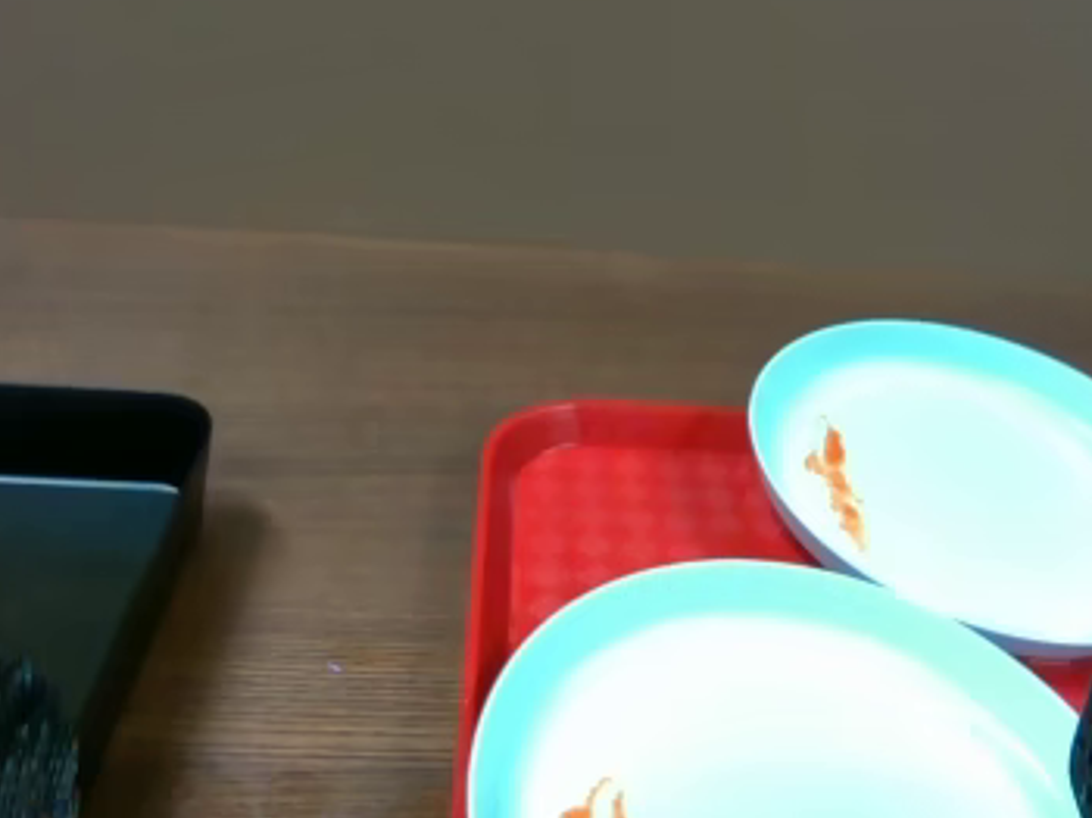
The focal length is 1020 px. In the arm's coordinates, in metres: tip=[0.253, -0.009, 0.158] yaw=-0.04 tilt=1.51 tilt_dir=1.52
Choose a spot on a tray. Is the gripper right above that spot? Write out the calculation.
Tray: pixel (544, 504)
Spot straight below the gripper: below the picture
Error right in the picture ≈ 0.006 m
Error up in the picture ≈ 0.252 m
Picture right, in the arm's axes = (cos(yaw), sin(yaw)) = (cos(-0.04), sin(-0.04)) = (0.999, -0.040)
Picture up, in the arm's axes = (-sin(yaw), cos(yaw)) = (0.040, 0.999)
Move = error right × picture right + error up × picture up = 0.006 × (0.999, -0.040) + 0.252 × (0.040, 0.999) = (0.016, 0.252) m
New position = tip + move = (0.253, -0.009) + (0.016, 0.252) = (0.269, 0.243) m
Distance to move = √(0.016² + 0.252²) = 0.253 m
Lined up (within 0.02 m)? 0.253 ≥ 0.02, so no
